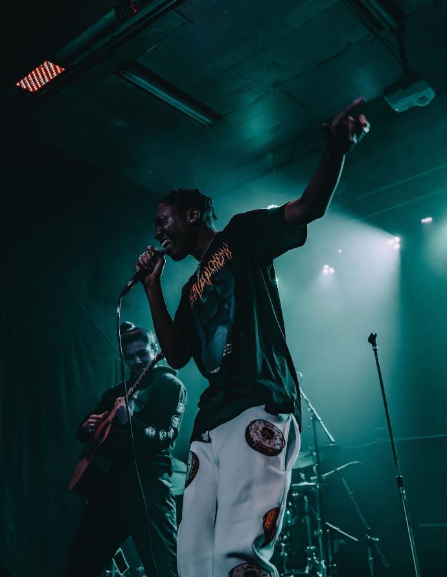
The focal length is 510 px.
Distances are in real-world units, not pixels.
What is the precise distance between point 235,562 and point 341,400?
23.7 ft

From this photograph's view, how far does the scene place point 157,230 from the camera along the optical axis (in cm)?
247

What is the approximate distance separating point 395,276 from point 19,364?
611 centimetres

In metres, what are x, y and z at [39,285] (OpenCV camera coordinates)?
(-2.02, -0.03, 5.54)

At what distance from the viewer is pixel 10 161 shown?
580cm

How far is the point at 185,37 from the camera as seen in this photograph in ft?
16.1

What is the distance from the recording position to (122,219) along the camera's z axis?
6.83m

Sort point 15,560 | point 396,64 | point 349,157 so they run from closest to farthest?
point 15,560, point 396,64, point 349,157

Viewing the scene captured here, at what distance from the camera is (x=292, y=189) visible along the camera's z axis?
7.69 meters

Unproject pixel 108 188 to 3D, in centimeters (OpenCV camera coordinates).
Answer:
(-157, -135, 688)

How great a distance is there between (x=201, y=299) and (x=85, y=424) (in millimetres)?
2457

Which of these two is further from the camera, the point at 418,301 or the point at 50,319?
the point at 418,301

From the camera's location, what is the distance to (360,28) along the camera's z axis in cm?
496

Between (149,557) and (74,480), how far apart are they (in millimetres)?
950

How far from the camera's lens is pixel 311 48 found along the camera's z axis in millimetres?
5168

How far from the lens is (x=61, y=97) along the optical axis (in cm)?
563

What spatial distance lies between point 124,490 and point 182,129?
173 inches

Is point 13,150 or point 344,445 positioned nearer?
point 13,150

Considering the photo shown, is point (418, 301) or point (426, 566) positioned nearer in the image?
point (426, 566)

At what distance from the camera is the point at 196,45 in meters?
5.00

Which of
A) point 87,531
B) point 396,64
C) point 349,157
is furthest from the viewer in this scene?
point 349,157

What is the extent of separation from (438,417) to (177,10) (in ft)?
20.2

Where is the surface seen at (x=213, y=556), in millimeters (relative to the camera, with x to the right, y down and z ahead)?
(-29, 777, 1467)
